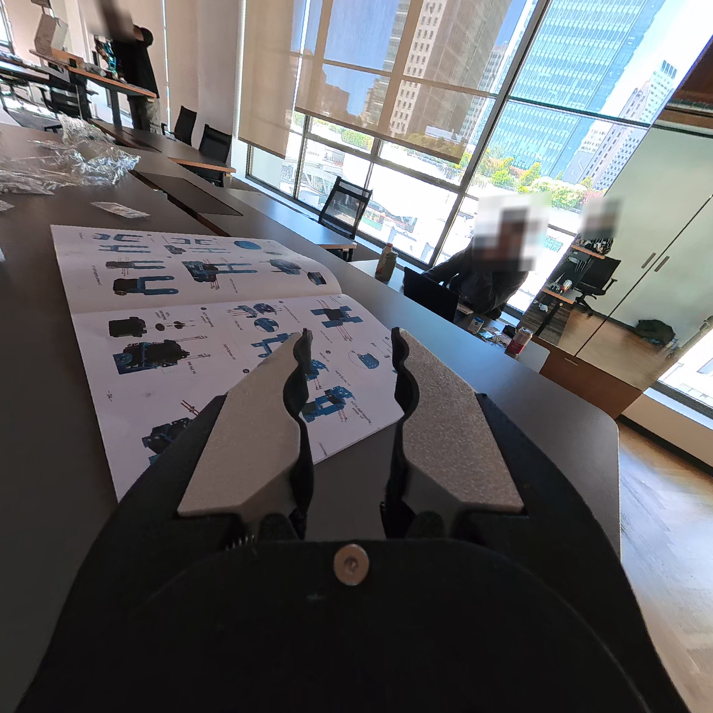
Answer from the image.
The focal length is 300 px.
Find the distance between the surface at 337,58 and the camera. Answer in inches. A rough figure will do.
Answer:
137 in
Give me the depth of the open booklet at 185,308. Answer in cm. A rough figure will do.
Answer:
29 cm
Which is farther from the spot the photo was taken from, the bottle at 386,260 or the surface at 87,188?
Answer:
The bottle at 386,260
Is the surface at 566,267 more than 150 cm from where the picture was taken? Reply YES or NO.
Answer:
YES
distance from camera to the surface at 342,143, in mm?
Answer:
3803 mm
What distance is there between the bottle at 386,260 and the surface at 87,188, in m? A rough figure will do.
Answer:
1.44 m
